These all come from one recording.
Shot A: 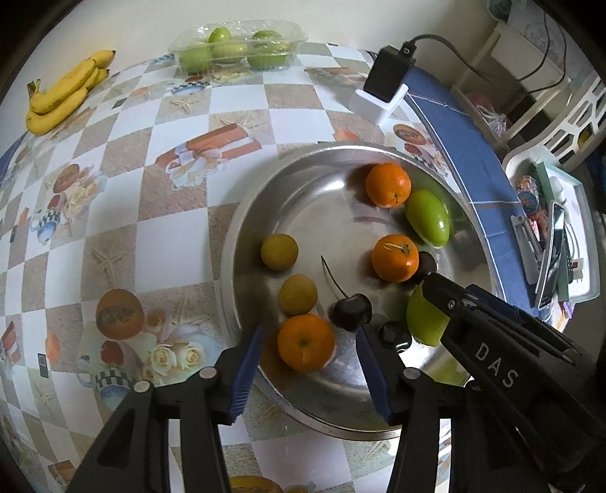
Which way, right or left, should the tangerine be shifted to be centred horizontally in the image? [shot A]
left
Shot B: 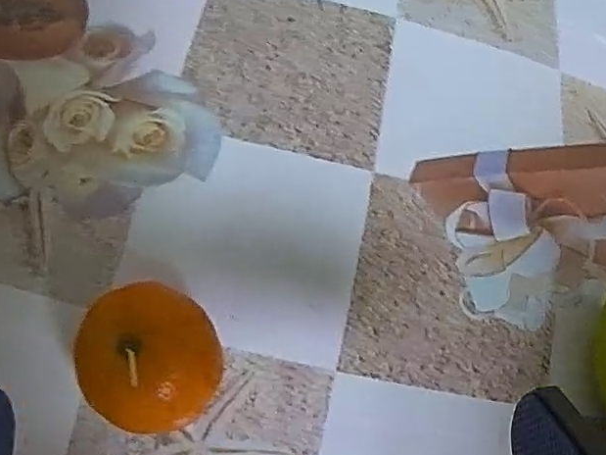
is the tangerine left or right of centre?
left
